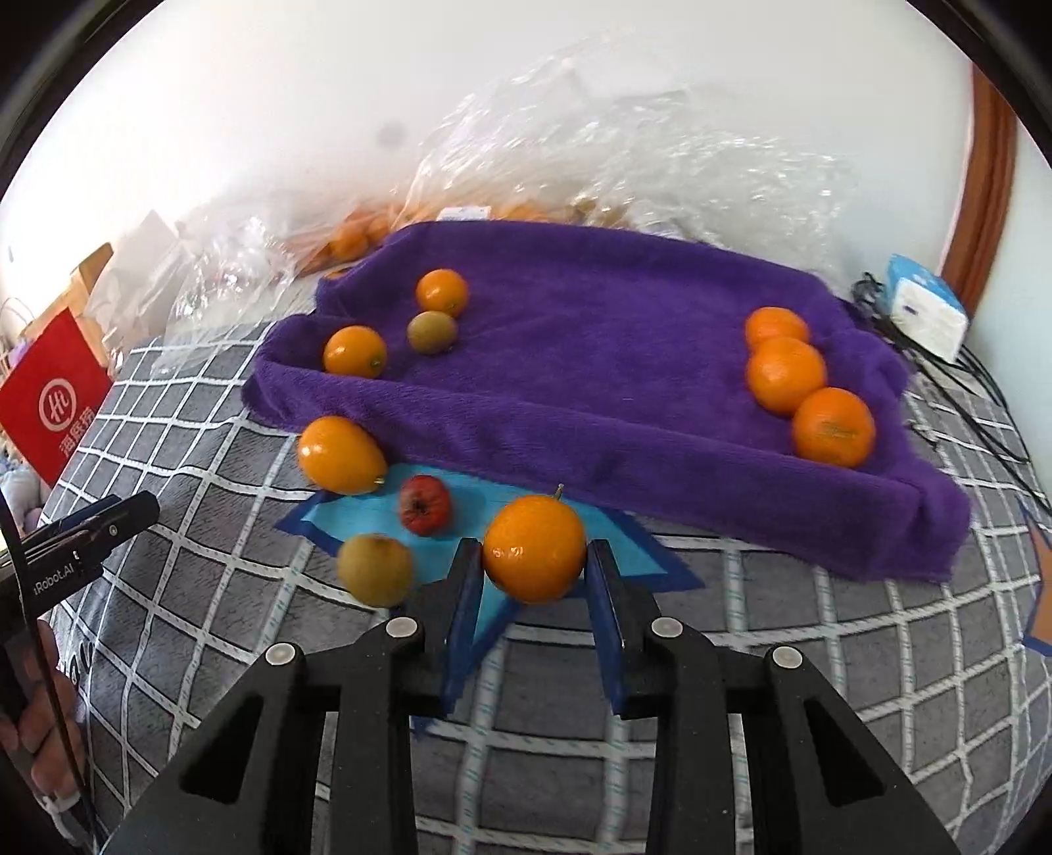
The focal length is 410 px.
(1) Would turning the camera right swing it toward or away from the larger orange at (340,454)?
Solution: away from
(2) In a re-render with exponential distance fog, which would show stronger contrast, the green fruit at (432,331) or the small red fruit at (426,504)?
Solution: the small red fruit
